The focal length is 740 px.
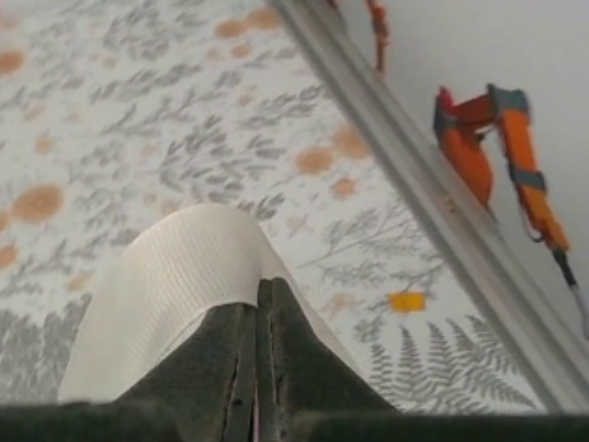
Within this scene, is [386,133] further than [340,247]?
Yes

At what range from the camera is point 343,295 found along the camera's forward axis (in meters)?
0.502

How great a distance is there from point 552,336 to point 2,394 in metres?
0.363

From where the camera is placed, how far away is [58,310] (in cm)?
51.0

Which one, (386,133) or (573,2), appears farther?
(386,133)

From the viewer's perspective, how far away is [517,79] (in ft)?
1.592

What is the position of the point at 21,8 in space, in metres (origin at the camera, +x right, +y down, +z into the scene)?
(-0.288, -0.224, 0.752)

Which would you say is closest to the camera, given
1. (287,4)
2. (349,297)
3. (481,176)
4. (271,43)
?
(349,297)

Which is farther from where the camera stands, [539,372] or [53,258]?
[53,258]

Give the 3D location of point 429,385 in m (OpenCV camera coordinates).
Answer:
(0.082, 0.100, 0.456)

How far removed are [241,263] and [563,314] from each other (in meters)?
0.425

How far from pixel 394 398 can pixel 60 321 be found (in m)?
0.232

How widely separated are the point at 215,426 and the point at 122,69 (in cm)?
64.4

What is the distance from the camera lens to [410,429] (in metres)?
0.035

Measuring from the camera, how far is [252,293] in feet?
0.434

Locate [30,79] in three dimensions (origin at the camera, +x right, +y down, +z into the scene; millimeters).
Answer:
(-250, -134, 680)

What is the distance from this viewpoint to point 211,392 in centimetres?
8.6

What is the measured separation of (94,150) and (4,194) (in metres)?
0.081

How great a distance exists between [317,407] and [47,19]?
2.445ft

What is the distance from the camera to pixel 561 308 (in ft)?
1.701

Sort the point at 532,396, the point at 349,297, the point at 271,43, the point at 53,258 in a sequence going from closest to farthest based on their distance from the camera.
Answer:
the point at 532,396 < the point at 349,297 < the point at 53,258 < the point at 271,43

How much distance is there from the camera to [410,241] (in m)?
0.528

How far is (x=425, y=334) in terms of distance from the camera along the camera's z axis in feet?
1.571
